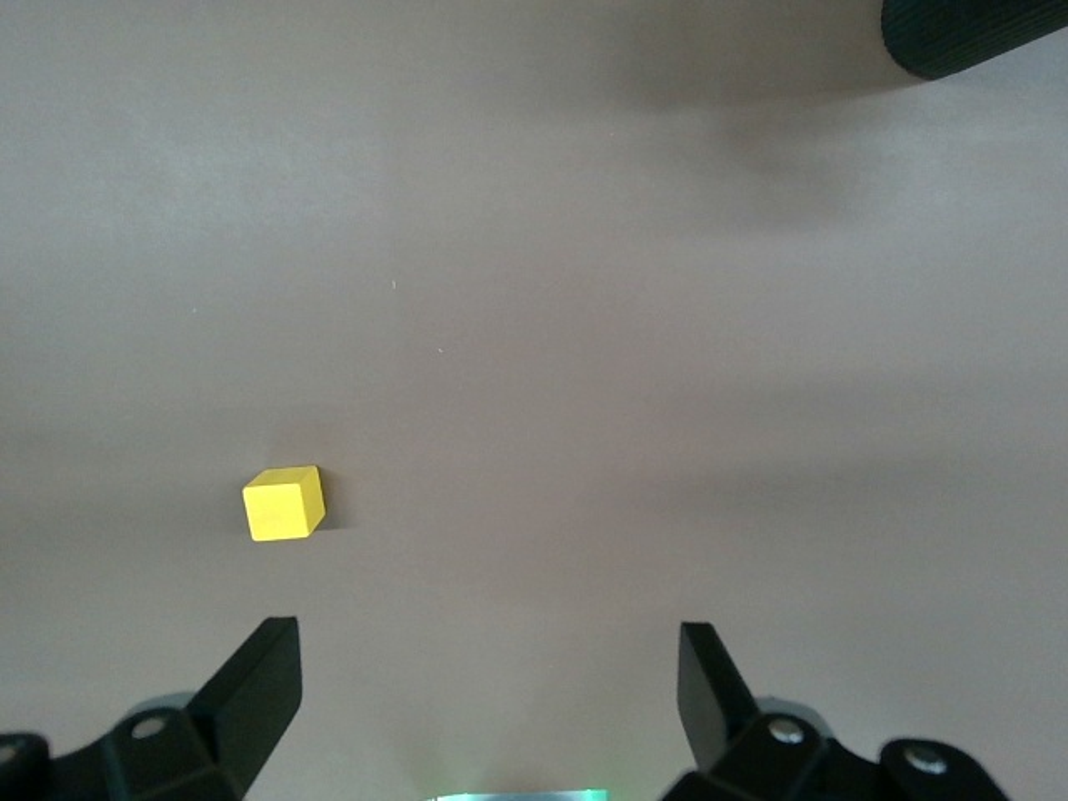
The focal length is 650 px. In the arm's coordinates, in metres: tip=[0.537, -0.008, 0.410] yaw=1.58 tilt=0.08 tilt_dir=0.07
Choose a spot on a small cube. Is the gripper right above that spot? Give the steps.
Small cube: at (286, 506)
Where the gripper would land: (518, 379)
Gap right in the image ≈ -0.193 m
Gap up in the image ≈ -0.095 m
Image right, in the arm's axes = (cos(yaw), sin(yaw)) = (cos(1.58), sin(1.58)) = (-0.009, 1.000)
Image up, in the arm's axes = (-sin(yaw), cos(yaw)) = (-1.000, -0.009)
Move = gap right × image right + gap up × image up = -0.193 × (-0.009, 1.000) + (-0.095) × (-1.000, -0.009) = (0.097, -0.192) m
Goal = tip + move = (0.537, -0.008) + (0.097, -0.192) = (0.634, -0.200) m
Length of the move = √(0.097² + (-0.192)²) = 0.215 m
Lined up (within 0.02 m)? 0.215 ≥ 0.02, so no
